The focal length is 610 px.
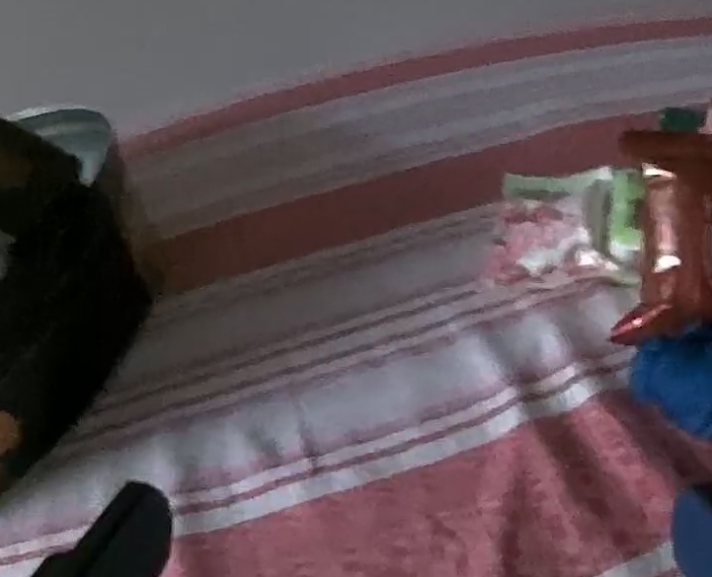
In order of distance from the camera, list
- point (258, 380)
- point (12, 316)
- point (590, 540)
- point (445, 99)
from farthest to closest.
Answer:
1. point (445, 99)
2. point (258, 380)
3. point (12, 316)
4. point (590, 540)

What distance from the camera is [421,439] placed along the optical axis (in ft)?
0.639

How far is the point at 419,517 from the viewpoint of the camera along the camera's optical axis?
0.171 meters

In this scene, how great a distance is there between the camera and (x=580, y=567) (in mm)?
146

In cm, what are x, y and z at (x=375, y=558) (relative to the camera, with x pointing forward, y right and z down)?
(16.3, 0.4, 7.8)

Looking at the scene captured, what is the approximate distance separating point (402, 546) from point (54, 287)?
0.498 ft

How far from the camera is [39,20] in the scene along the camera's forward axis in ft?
1.335

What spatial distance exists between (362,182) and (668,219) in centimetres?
20.3

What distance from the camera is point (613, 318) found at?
21.6 centimetres

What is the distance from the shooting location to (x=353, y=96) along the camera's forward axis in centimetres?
46.7

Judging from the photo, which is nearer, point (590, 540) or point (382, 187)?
point (590, 540)

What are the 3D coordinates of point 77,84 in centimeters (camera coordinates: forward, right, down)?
(45.2, -23.8, -17.0)

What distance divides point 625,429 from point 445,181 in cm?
19.7

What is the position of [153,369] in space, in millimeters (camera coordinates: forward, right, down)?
(246, -86, 34)

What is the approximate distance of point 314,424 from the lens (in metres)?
0.208

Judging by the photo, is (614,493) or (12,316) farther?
(12,316)

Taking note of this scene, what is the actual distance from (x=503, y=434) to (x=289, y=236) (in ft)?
0.561

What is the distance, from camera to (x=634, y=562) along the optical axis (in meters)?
0.143

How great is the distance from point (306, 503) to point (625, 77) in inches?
16.21

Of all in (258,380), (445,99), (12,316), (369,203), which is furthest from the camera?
(445,99)

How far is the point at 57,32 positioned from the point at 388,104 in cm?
28.0

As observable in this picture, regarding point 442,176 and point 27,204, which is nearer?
point 27,204

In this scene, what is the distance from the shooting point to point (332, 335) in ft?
0.802
